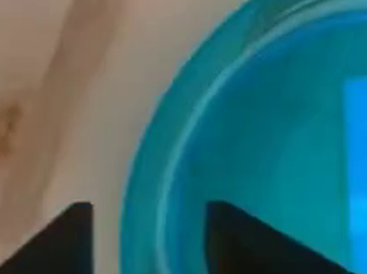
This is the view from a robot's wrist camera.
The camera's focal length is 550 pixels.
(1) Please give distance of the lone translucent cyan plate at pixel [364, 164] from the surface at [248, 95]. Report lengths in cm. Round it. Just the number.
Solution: 4
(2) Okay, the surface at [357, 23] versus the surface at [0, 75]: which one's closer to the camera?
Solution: surface at [0, 75]
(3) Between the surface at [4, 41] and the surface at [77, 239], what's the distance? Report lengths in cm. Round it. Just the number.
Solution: 8
